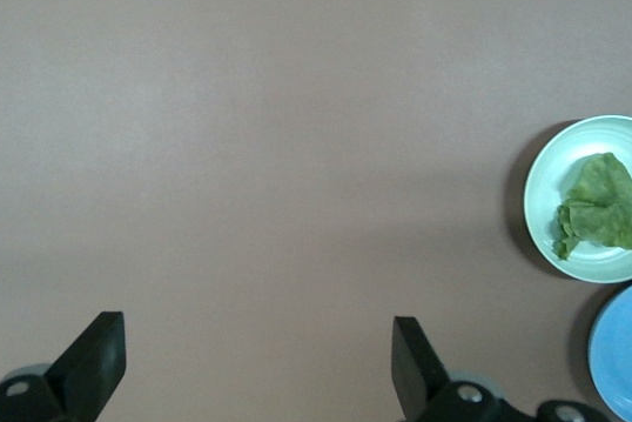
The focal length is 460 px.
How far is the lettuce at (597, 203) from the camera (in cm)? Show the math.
True size: about 10.7 cm
Endpoints: (592, 155), (602, 245)
Apparent size = sqrt((602 - 592)^2 + (245 - 155)^2) = 91 px
Depth = focal length * true size / apparent size = 460 * 10.7 / 91 = 54.1 cm
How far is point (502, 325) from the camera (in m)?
0.559
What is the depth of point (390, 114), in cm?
53.7
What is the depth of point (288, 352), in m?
0.557
